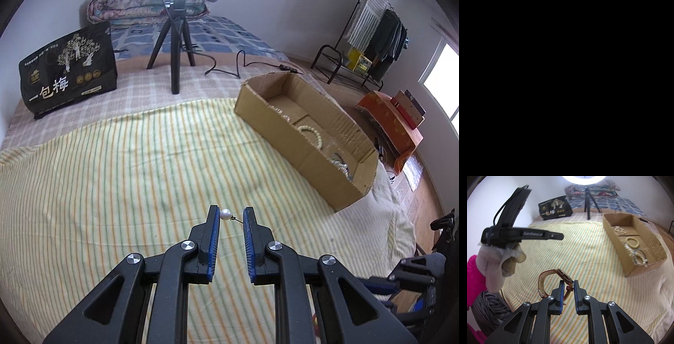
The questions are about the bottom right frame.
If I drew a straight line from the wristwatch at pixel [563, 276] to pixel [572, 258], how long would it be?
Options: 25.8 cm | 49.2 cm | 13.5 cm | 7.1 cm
13.5 cm
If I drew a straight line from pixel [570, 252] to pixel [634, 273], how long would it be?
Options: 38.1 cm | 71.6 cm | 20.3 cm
20.3 cm
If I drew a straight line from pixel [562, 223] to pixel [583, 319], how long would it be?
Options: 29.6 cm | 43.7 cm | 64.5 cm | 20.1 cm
43.7 cm
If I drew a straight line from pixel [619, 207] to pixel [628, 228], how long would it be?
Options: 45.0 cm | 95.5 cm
45.0 cm
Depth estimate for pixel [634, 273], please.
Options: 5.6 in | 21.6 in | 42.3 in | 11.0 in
5.6 in
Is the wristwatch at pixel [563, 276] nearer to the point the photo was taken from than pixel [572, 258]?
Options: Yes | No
Yes
